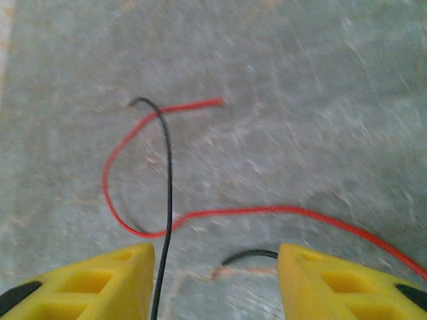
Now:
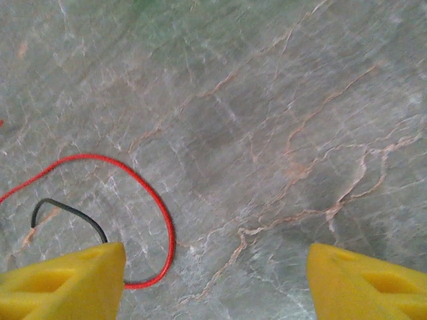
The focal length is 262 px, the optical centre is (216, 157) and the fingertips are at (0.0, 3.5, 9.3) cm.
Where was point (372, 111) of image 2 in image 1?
out of view
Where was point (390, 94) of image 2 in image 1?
out of view
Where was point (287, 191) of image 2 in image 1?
out of view
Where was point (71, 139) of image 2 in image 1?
[340, 187]
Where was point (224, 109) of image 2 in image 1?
out of view
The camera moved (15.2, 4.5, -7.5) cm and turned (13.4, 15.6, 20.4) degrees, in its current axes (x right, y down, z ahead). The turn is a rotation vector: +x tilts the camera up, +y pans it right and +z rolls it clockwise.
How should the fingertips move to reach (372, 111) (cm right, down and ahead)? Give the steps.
Match in image 1: out of view, so can't triangulate
Depth by eye ≈ 12.9 cm
Right of the camera = (x - centre x) × depth / focal length = (372 - 216) × 12.9 / 262 = 7.7 cm
Down from the camera = (y - centre y) × depth / focal length = (111 - 157) × 12.9 / 262 = -2.3 cm
Offset = (right, down, depth) - fingertips = (7.7, -2.3, 12.9) - (0.0, 3.5, 9.3) = (7.7, -5.8, 3.6) cm
Between the fingers? no
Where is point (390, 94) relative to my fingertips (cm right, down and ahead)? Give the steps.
Match in image 1: out of view, so can't triangulate
Depth by eye ≈ 12.7 cm
Right of the camera ≈ 8.6 cm
Down from the camera ≈ -3.1 cm
Offset = (right, down, depth) - fingertips = (8.6, -3.1, 12.7) - (0.0, 3.5, 9.3) = (8.6, -6.6, 3.4) cm
Between the fingers? no
